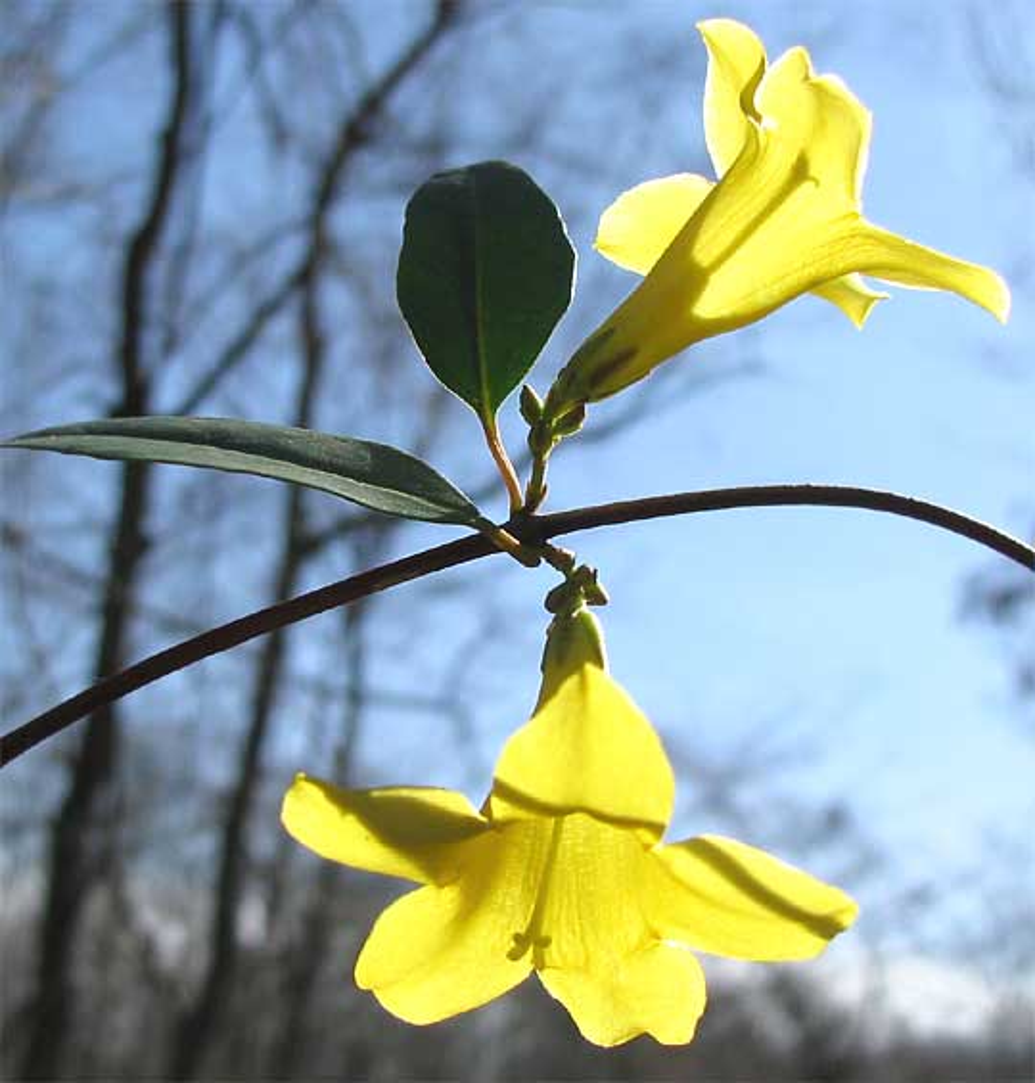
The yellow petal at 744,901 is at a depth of 10.3 cm.
